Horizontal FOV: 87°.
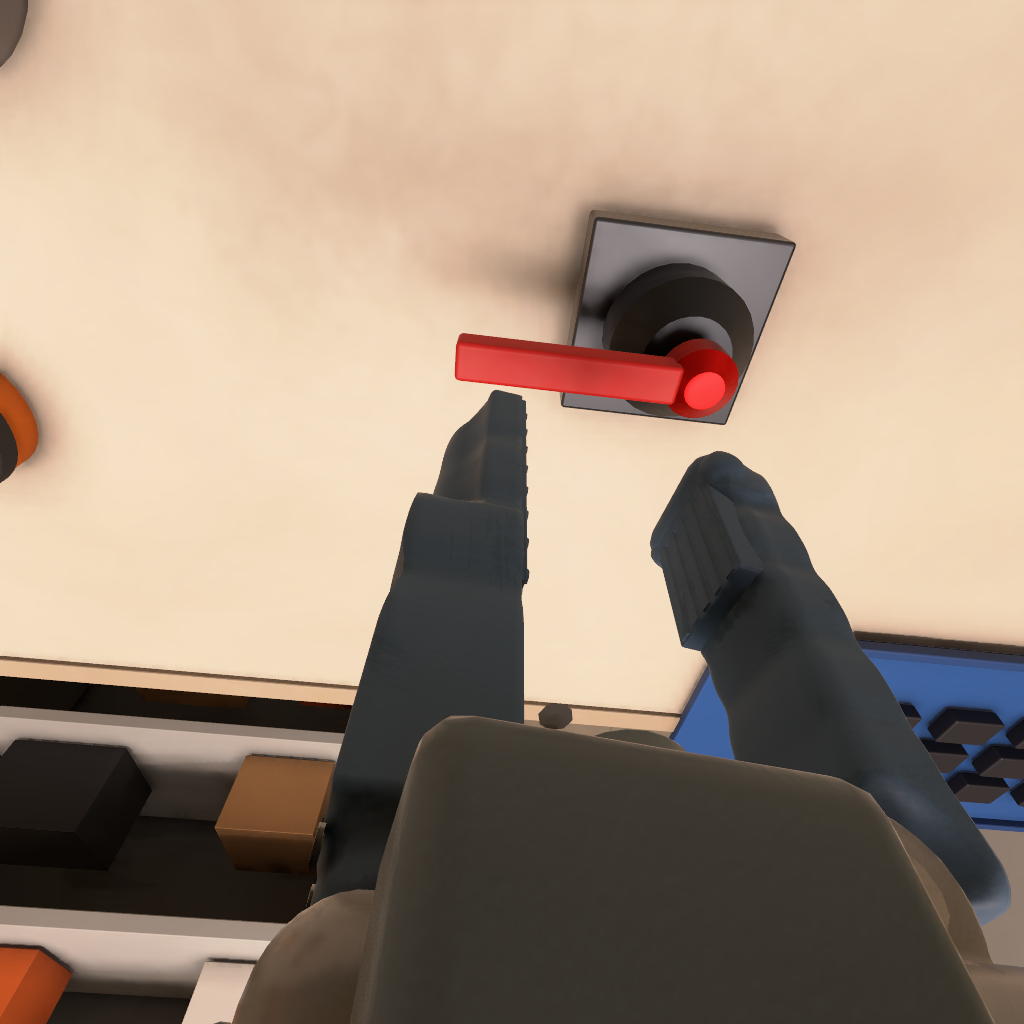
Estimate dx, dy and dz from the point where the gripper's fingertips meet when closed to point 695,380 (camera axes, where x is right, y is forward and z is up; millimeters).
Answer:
(72, 61, 34)

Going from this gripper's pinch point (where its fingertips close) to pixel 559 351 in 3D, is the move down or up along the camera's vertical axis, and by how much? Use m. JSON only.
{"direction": "up", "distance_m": 0.045}

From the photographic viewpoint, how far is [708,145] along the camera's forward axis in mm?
242

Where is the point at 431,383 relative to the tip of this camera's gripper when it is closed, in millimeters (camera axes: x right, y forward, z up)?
(-48, 164, 58)

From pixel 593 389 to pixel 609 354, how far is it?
15mm

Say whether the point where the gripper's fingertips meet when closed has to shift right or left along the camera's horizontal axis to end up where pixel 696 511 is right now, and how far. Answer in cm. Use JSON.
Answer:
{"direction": "right", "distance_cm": 4.6}

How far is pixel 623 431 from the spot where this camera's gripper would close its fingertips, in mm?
195

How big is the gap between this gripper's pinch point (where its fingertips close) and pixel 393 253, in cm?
17.7

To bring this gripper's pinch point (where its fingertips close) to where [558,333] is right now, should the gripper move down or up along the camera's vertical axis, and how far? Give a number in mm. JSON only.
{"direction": "up", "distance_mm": 80}

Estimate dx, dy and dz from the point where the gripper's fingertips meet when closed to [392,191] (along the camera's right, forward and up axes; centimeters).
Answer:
(-5.8, 10.5, 13.5)

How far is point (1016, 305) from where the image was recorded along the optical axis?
28.0 cm

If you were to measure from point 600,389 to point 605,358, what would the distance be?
12mm

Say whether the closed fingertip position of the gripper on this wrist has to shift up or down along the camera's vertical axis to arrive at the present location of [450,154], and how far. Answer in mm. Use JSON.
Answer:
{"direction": "up", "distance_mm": 147}

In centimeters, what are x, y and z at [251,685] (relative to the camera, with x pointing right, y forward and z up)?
(-23.8, 48.8, -15.8)

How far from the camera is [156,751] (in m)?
1.106

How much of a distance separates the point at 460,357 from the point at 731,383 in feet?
0.356

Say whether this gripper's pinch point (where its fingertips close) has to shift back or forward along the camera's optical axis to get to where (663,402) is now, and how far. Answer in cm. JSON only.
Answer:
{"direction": "forward", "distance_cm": 6.8}

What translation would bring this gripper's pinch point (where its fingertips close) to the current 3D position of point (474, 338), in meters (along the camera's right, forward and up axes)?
(-0.015, 0.060, 0.050)

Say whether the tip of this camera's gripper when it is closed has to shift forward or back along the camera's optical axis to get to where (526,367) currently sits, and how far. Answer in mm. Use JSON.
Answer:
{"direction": "forward", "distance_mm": 60}

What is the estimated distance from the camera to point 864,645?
42.0 cm
